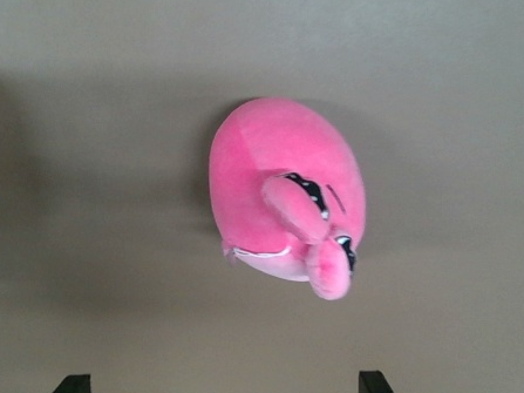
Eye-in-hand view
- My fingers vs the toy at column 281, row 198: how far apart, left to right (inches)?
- Around 1.2 inches right.
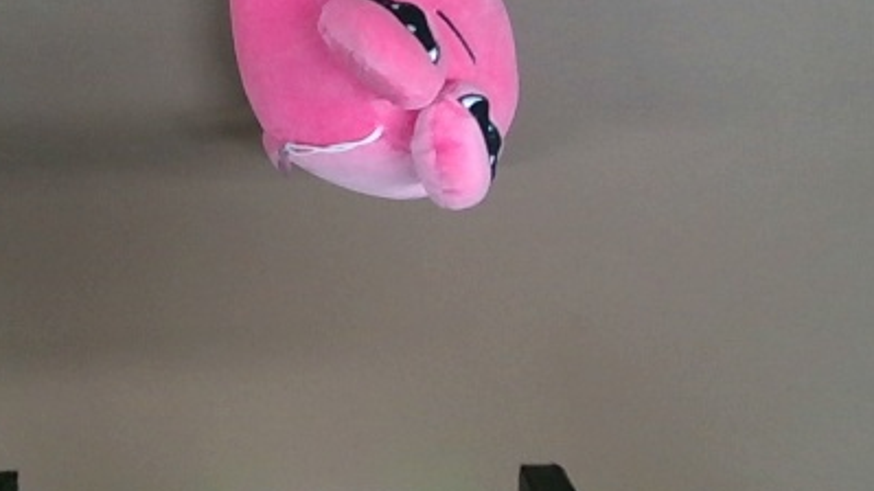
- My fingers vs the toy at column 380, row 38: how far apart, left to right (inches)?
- Around 1.3 inches right.
